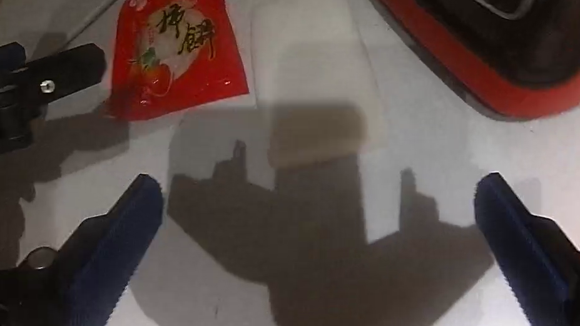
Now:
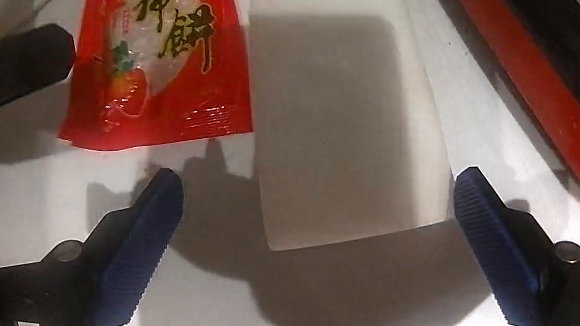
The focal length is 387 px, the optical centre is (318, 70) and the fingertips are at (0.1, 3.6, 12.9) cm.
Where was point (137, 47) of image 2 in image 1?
[162, 50]
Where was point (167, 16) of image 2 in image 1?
[181, 28]
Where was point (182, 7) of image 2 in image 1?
[192, 21]
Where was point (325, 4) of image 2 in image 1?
[295, 12]
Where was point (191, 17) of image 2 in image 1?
[199, 27]
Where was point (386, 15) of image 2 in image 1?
[338, 16]
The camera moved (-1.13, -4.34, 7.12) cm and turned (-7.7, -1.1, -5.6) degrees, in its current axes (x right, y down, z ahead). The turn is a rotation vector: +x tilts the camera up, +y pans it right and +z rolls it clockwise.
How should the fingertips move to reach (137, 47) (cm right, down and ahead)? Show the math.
In image 1: (162, 50)
Lens distortion: large, but it mostly cancels out here
With the camera's turn undone = (162, 50) rotated by (7.7, 1.1, 5.6) degrees = (173, -17)
Disparity in y = -17 - 47 = -64 px
Pixels from centre = -17 - 70 = -87 px
Depth = (focal length * move down - pixels from centre * move ahead) / disparity = (387 * (-4.34) - (-87) * 7.12) / (-64) = (-1679.58 - (-619.44)) / (-64) = -1060.14 / (-64) = 16.6 cm
Right of the camera ≈ -8.4 cm
Down from the camera ≈ -1.1 cm
Offset = (right, down, depth) - fingertips = (-8.4, -1.1, 16.6) - (0.1, 3.6, 12.9) = (-8.5, -4.7, 3.7) cm
Between the fingers? no
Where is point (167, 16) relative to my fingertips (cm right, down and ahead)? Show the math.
In image 1: (181, 28)
Lens distortion: small
With the camera's turn undone = (181, 28) rotated by (7.7, 1.1, 5.6) degrees = (193, -38)
Disparity in y = -38 - 16 = -54 px
Pixels from centre = -38 - 70 = -108 px
Depth = (focal length * move down - pixels from centre * move ahead) / disparity = (387 * (-4.34) - (-108) * 7.12) / (-54) = (-1679.58 - (-768.96)) / (-54) = -910.62 / (-54) = 16.9 cm
Right of the camera ≈ -7.0 cm
Down from the camera ≈ -2.5 cm
Offset = (right, down, depth) - fingertips = (-7.0, -2.5, 16.9) - (0.1, 3.6, 12.9) = (-7.1, -6.1, 4.0) cm
Between the fingers? no
